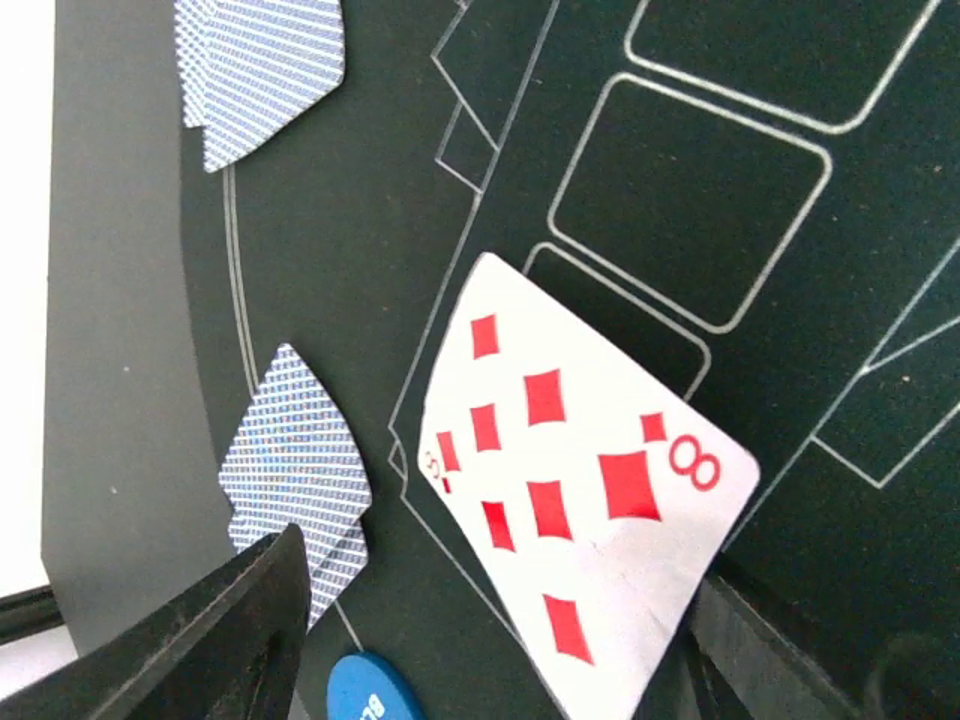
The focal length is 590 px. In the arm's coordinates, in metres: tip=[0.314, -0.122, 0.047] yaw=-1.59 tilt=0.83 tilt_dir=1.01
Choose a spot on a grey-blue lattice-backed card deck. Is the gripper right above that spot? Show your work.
Grey-blue lattice-backed card deck: pixel (291, 468)
Where the gripper would land: (539, 545)
Error right in the image: about -0.119 m
Error up in the image: about -0.008 m (measured in the arm's xy plane; from this camera angle, the point appears above the landing spot)
Image right, in the arm's axes = (cos(yaw), sin(yaw)) = (cos(-1.59), sin(-1.59)) = (-0.019, -1.000)
Image up, in the arm's axes = (-sin(yaw), cos(yaw)) = (1.000, -0.019)
Move = error right * image right + error up * image up = -0.119 * (-0.019, -1.000) + (-0.008) * (1.000, -0.019) = (-0.006, 0.119) m
Target = tip + move = (0.314, -0.122) + (-0.006, 0.119) = (0.308, -0.003) m
Distance to move = sqrt((-0.006)^2 + 0.119^2) = 0.119 m
Lined up (within 0.02 m)? 0.119 >= 0.02, so no
